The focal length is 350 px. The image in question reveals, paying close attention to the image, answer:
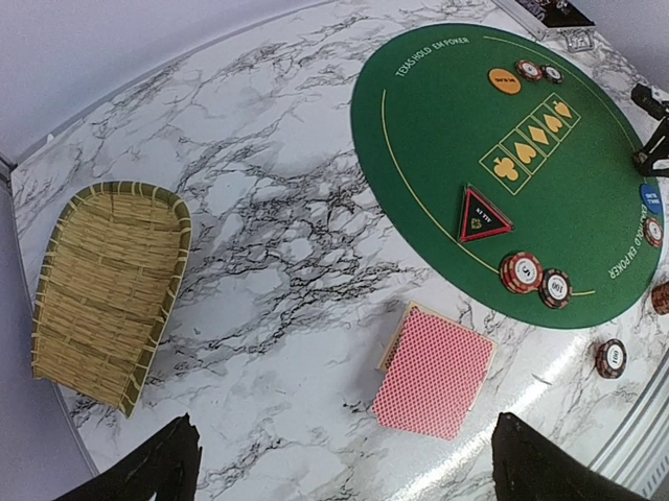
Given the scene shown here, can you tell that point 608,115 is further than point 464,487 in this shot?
Yes

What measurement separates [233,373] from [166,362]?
65 millimetres

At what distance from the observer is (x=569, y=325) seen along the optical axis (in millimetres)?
311

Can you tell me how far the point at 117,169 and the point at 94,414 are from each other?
0.270 meters

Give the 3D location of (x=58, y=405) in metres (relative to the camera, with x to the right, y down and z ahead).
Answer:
(-0.290, 0.152, 0.259)

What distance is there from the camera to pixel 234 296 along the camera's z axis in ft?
1.010

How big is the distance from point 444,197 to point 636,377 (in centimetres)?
31.6

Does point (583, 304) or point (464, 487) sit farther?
point (583, 304)

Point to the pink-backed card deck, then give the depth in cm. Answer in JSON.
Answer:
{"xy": [435, 373], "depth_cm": 26.1}

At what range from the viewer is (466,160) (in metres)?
0.368

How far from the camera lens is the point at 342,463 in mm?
265

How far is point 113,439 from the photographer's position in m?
0.255

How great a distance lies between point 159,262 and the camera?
300 mm

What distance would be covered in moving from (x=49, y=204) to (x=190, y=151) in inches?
7.87

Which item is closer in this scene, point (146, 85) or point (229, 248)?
point (229, 248)

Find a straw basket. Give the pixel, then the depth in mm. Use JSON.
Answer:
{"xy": [105, 292], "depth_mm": 293}

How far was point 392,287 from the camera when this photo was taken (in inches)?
12.53

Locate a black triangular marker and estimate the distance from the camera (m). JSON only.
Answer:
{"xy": [482, 214], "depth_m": 0.340}

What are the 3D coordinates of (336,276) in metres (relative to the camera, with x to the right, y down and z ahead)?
(-0.004, 0.017, 0.319)

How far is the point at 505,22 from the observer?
0.488 meters
